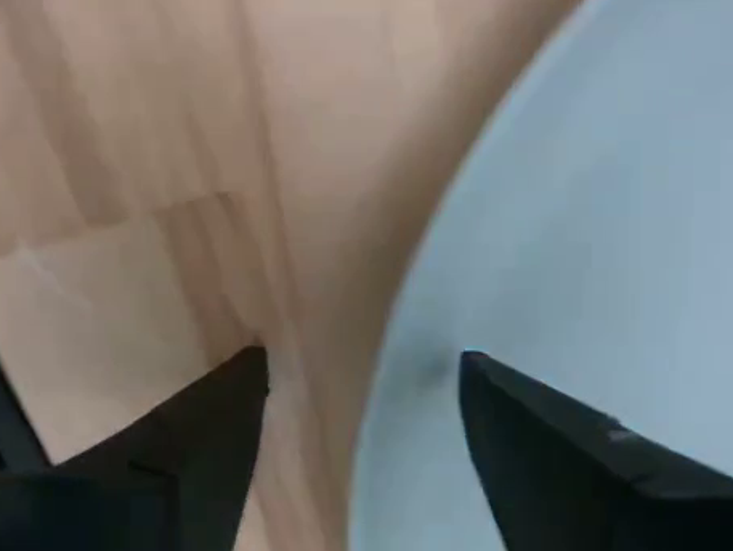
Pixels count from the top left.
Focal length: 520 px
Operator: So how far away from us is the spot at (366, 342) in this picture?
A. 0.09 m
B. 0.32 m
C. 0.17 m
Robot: A. 0.09 m
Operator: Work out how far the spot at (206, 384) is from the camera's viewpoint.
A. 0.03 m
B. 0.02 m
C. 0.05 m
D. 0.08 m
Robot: D. 0.08 m
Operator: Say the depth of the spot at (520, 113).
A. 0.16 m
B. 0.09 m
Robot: B. 0.09 m
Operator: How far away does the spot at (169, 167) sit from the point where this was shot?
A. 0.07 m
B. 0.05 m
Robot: A. 0.07 m
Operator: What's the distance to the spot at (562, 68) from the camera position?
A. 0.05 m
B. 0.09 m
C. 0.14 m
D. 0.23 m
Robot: B. 0.09 m
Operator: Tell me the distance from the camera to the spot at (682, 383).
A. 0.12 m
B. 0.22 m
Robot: A. 0.12 m
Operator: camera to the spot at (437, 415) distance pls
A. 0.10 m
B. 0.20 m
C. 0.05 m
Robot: A. 0.10 m
